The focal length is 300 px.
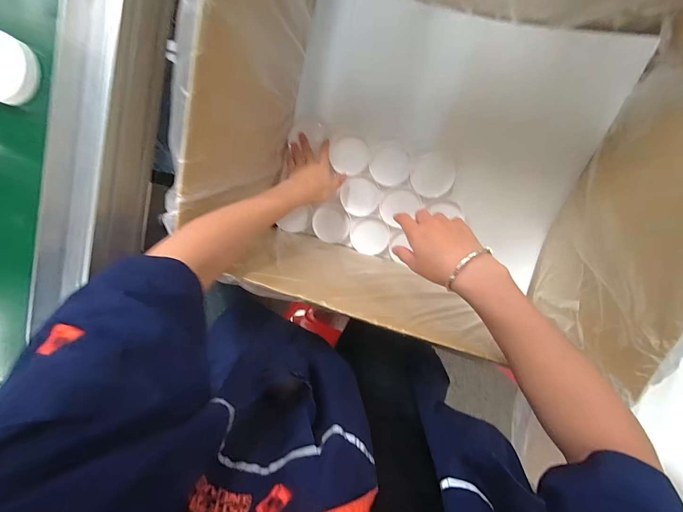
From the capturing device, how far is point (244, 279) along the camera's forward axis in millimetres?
348

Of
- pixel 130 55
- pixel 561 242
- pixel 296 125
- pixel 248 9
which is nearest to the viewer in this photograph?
pixel 248 9

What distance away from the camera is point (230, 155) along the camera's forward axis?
1.292 feet

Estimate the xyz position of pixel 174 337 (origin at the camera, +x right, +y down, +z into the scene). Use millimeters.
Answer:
(-112, 55, 200)

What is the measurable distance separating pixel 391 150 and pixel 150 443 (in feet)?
1.731

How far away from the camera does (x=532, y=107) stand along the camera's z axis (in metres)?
0.500

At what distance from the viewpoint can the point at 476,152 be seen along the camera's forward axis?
0.565 meters

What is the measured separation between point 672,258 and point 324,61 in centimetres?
54.6

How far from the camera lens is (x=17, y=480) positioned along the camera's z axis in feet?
0.380

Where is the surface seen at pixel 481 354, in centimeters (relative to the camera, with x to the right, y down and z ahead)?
(15.1, 10.6, 32.1)

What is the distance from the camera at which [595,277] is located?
0.391 m

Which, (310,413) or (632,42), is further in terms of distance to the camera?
(632,42)

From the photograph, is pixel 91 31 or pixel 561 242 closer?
pixel 91 31

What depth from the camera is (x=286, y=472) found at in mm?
223

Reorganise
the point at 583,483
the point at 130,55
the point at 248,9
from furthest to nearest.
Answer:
1. the point at 130,55
2. the point at 248,9
3. the point at 583,483

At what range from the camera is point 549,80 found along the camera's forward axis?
1.575 feet

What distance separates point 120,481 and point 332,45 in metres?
0.606

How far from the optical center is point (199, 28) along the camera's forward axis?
0.297 m

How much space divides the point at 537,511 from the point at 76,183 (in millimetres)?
567

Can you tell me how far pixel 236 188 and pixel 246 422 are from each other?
0.296 metres

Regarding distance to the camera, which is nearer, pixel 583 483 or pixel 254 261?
pixel 583 483

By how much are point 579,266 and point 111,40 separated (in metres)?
0.682

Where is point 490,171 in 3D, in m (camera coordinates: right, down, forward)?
(0.274, -0.156, 0.552)
